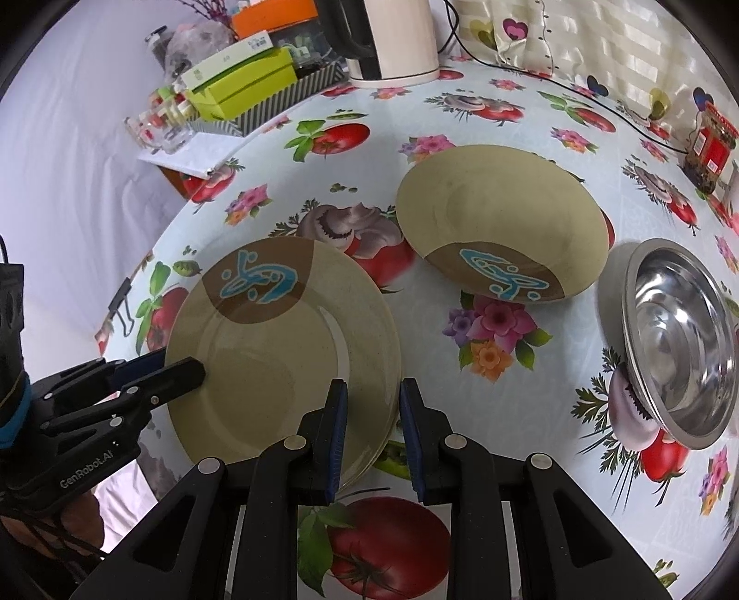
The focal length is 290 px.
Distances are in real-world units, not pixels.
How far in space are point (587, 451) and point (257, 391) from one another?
18.6cm

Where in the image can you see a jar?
(709, 147)

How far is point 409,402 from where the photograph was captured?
3.87 inches

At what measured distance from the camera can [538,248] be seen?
0.495 feet

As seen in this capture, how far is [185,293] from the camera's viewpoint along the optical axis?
0.711 feet

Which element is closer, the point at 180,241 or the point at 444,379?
the point at 444,379

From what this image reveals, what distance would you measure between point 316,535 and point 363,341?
112mm

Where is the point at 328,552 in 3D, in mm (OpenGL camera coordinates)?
(-22, -129, -112)

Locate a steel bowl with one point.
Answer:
[679, 341]

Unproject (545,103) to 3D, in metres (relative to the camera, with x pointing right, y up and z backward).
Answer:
(0.239, 0.285, -0.247)

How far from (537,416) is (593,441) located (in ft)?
0.134

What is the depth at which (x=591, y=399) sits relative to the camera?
11.6 cm

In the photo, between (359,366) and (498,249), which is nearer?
(359,366)

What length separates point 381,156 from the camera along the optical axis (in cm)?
23.3

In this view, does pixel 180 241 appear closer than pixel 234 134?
Yes

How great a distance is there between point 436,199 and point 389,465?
6.55 inches

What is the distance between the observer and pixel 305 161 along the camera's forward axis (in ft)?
0.843

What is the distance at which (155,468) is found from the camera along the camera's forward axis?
150 mm

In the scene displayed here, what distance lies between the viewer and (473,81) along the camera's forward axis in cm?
29.6
